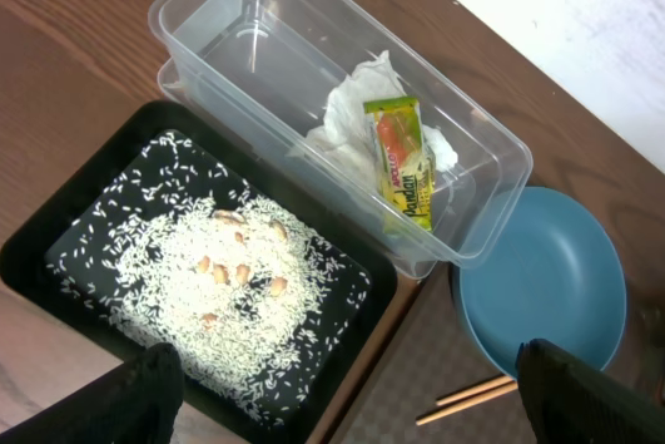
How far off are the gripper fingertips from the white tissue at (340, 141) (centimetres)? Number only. 33
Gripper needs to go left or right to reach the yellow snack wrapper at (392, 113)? right
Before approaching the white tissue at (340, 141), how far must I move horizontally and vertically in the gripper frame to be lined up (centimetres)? left: 1, down: 4
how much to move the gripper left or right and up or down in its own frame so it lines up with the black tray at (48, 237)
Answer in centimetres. left: 25, down: 9
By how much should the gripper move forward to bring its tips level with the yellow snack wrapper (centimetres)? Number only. 32
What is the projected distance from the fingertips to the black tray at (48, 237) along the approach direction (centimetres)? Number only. 22
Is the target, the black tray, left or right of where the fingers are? left
